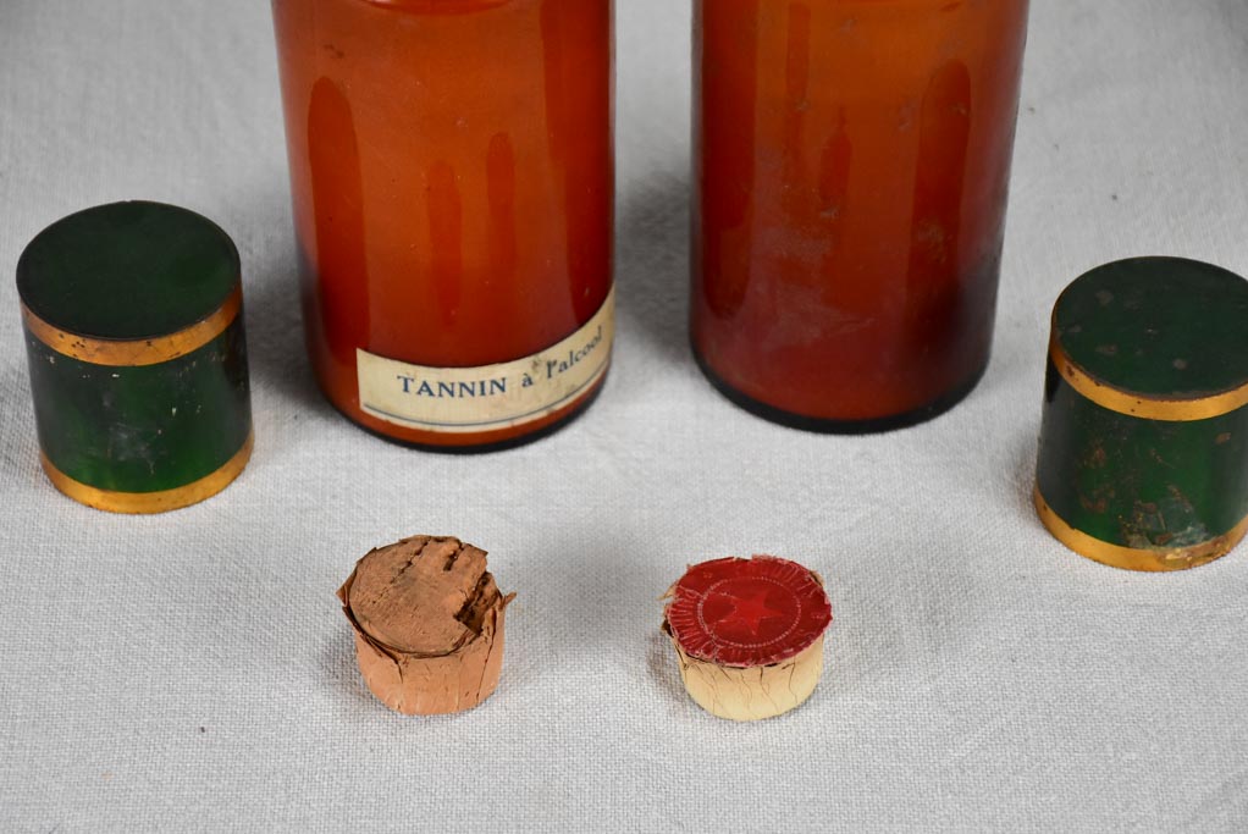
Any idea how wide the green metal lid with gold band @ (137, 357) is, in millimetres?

57 mm

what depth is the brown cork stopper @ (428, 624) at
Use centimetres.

92 cm

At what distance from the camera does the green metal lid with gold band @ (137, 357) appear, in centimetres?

96 cm

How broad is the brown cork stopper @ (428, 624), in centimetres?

4 cm

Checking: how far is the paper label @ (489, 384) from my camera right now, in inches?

39 in

